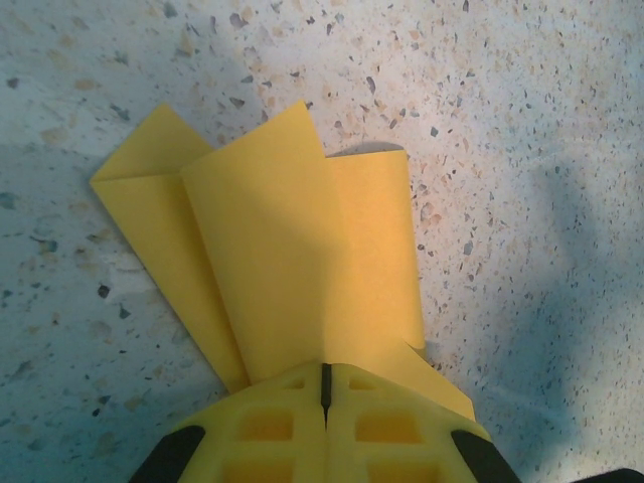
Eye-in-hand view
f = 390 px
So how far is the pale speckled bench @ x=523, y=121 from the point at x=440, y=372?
Roughly 3.6 in
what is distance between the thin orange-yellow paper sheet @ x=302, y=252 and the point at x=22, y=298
Roughly 2.0 in
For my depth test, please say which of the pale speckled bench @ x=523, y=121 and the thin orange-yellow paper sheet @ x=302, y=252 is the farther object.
The pale speckled bench
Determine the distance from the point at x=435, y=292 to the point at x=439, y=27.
Roughly 3.0 in
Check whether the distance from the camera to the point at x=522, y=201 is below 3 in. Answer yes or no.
No
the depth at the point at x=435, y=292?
Roughly 4.7 in
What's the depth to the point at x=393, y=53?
Roughly 4.0 in
